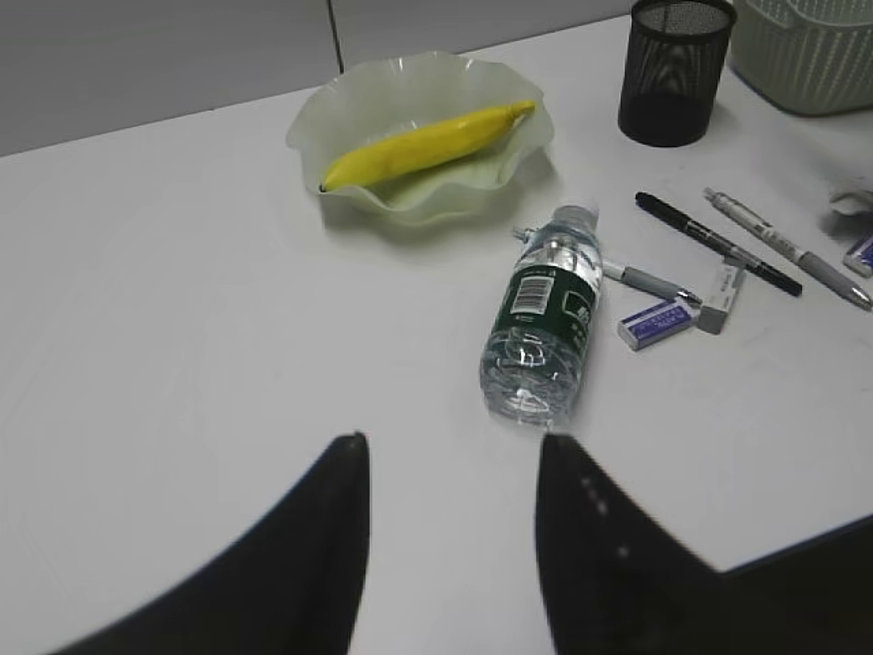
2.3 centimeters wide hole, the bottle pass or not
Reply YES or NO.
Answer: NO
